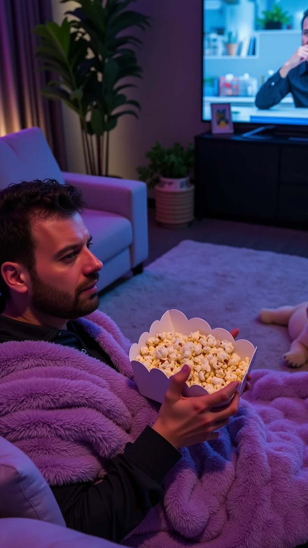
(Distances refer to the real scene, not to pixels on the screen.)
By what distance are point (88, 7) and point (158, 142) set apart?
115 centimetres

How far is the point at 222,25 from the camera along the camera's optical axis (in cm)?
431

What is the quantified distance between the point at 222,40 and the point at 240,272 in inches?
74.6

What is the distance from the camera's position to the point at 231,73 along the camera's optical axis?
4.40m

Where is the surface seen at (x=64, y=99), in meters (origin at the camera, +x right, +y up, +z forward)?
(-0.64, 1.26, 4.24)

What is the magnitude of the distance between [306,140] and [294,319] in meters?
1.86

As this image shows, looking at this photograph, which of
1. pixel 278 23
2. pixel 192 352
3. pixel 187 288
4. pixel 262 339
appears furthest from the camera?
pixel 278 23

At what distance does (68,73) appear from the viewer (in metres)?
4.20

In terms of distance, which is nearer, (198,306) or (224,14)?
(198,306)

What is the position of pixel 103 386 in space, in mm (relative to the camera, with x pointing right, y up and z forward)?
(-99, -221, 1146)

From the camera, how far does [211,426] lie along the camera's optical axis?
1.10 m

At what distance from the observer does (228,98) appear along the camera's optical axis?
14.7 feet

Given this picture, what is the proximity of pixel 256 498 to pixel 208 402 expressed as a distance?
212 mm

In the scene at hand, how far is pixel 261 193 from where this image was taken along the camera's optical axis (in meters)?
4.32

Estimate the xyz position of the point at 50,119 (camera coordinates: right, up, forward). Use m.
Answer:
(-0.86, 1.28, 4.86)

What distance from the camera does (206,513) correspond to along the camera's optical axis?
108cm

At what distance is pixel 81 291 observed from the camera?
117cm

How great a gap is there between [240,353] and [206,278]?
7.13 feet

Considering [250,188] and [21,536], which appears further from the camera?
[250,188]

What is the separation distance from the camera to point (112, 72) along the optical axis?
4127 mm

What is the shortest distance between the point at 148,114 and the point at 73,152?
842mm

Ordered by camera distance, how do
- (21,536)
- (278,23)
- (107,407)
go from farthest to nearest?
(278,23) > (107,407) > (21,536)

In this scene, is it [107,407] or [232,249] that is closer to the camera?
[107,407]
